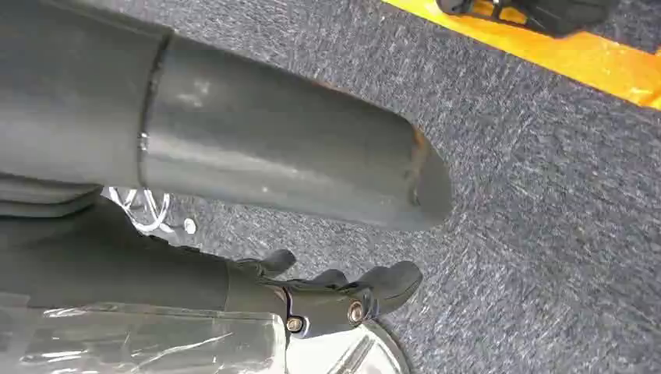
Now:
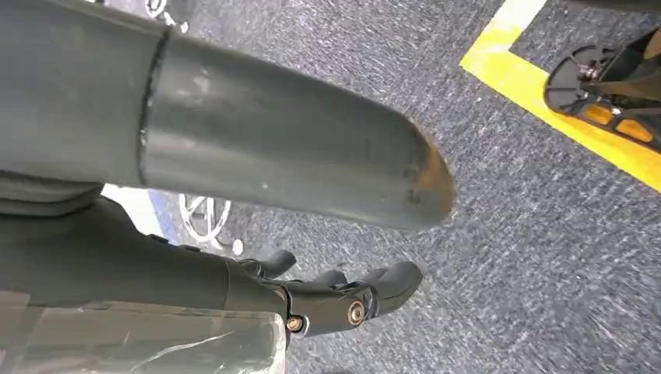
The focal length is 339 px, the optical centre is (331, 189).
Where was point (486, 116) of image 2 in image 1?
[393, 32]
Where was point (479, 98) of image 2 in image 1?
[383, 17]
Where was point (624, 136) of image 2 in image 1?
[506, 23]
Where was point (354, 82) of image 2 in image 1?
[261, 29]
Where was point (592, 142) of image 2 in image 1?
[482, 35]
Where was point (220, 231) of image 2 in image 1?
[166, 215]
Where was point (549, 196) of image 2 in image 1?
[460, 92]
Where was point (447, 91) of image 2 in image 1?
[352, 17]
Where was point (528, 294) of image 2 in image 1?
[460, 181]
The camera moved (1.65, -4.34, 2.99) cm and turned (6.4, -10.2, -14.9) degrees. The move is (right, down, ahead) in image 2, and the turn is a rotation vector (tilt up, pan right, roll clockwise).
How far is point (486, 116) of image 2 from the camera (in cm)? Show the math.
Same point in image 1: (393, 32)
Lens distortion: small
Corrected for the turn = (393, 32) rotated by (-6.4, 10.2, 14.9) degrees = (488, 97)
Disparity in y = 97 - 116 = -19 px
Pixels from centre = 97 - 189 = -92 px
Depth = (focal length * move down - pixels from centre * move ahead) / disparity = (339 * (-4.34) - (-92) * 2.99) / (-19) = (-1471.26 - (-275.08)) / (-19) = -1196.18 / (-19) = 63.0 cm
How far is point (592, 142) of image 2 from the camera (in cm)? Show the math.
Same point in image 1: (482, 35)
Lens distortion: small
Corrected for the turn = (482, 35) rotated by (-6.4, 10.2, 14.9) degrees = (587, 118)
Disparity in y = 118 - 142 = -24 px
Pixels from centre = 118 - 189 = -71 px
Depth = (focal length * move down - pixels from centre * move ahead) / disparity = (339 * (-4.34) - (-71) * 2.99) / (-24) = (-1471.26 - (-212.29)) / (-24) = -1258.97 / (-24) = 52.5 cm
